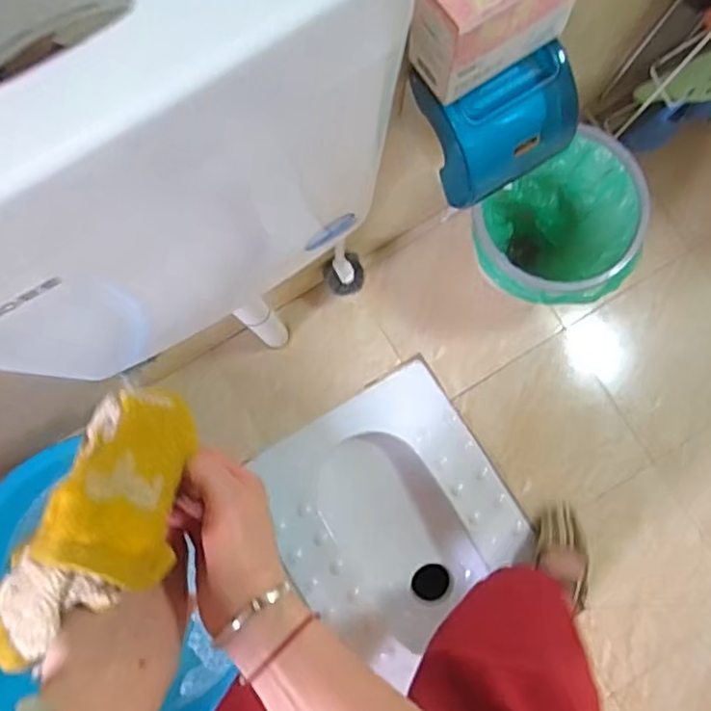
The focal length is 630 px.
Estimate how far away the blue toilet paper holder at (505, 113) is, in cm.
65.2
